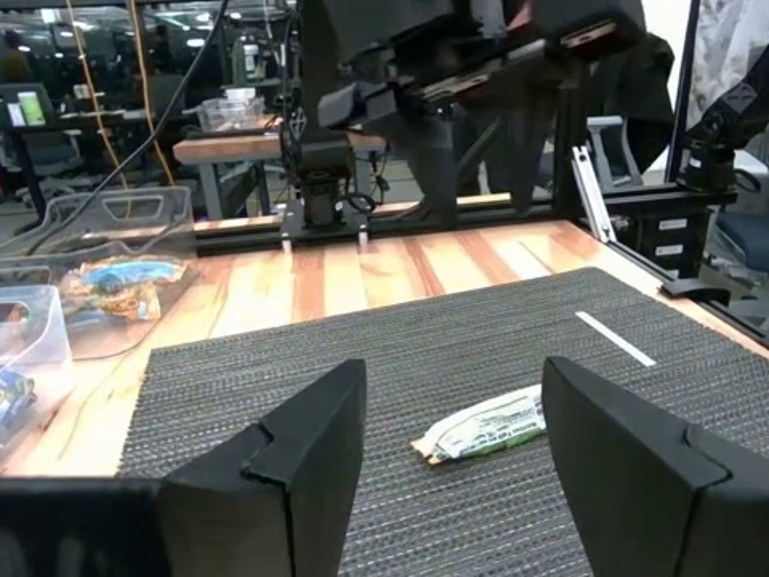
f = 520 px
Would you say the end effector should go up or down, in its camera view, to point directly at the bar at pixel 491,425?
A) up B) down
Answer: B) down
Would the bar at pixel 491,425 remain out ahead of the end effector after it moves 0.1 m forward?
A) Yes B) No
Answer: A) Yes
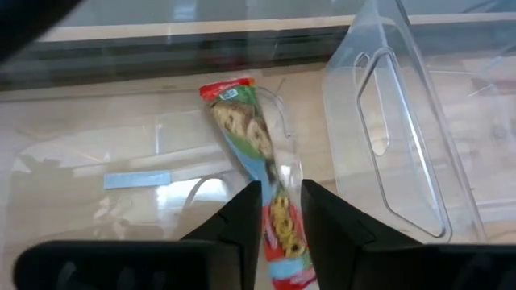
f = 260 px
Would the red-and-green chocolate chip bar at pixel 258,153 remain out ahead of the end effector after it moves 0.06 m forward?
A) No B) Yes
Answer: A) No
